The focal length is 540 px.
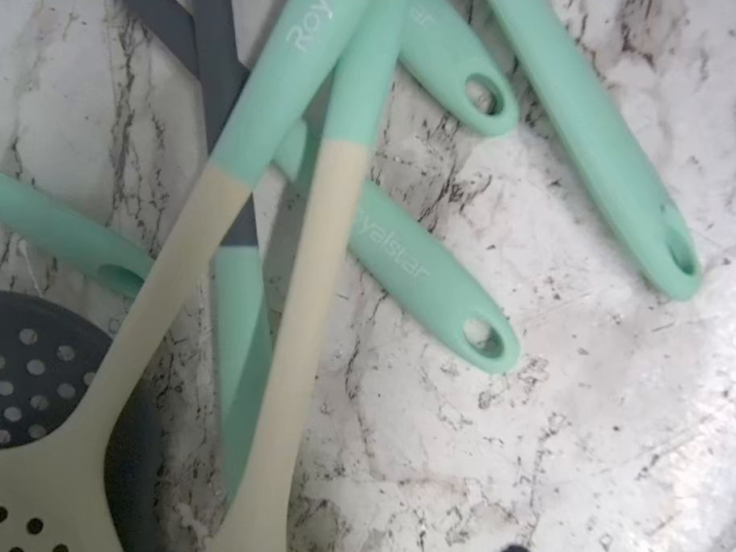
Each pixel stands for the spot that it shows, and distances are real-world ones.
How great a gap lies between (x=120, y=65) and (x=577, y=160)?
0.157m

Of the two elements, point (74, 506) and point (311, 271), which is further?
point (74, 506)

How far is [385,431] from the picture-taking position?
0.180 m

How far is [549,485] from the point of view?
0.172 m

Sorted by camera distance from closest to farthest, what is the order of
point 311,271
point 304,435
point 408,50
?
point 311,271, point 408,50, point 304,435

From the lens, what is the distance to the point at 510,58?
16.7 centimetres

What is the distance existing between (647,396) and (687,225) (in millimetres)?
48

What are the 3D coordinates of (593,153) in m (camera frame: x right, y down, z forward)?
(0.061, -0.031, 0.152)

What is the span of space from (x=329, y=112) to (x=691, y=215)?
106 millimetres

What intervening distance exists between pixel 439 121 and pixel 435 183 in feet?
0.060

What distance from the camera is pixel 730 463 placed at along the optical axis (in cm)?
16.4

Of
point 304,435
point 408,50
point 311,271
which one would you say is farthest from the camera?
point 304,435

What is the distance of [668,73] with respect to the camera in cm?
16.0

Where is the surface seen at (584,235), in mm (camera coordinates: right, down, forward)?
(64, -11, 167)

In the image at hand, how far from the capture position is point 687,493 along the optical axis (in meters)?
0.166

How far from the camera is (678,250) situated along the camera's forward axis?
0.515ft

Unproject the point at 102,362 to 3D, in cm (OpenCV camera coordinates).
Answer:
(-8.3, 2.5, 16.4)

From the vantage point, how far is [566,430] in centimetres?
17.1

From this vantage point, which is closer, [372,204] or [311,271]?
[311,271]

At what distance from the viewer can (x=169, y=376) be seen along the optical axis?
0.192 meters

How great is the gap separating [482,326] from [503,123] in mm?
58

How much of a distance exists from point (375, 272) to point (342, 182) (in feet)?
0.115

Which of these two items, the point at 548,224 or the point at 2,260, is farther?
the point at 2,260
